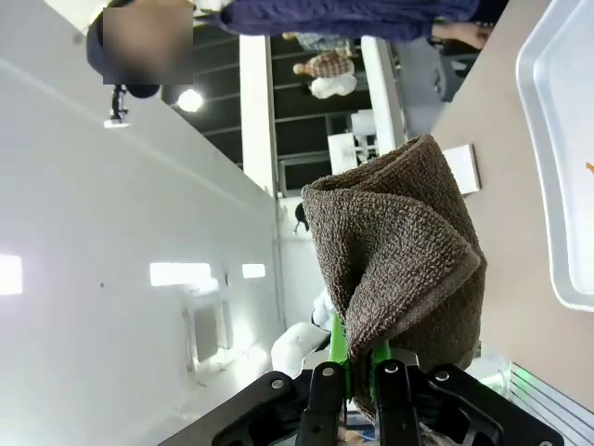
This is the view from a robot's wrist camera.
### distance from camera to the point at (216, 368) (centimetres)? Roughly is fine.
About 326 centimetres.

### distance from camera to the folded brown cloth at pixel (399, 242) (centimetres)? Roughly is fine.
About 11 centimetres.

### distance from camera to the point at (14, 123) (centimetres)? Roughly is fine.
About 128 centimetres.

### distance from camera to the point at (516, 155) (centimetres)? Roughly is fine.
About 47 centimetres.

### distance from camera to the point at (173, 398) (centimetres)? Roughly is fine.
About 242 centimetres.

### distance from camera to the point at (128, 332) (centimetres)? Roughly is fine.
About 208 centimetres.

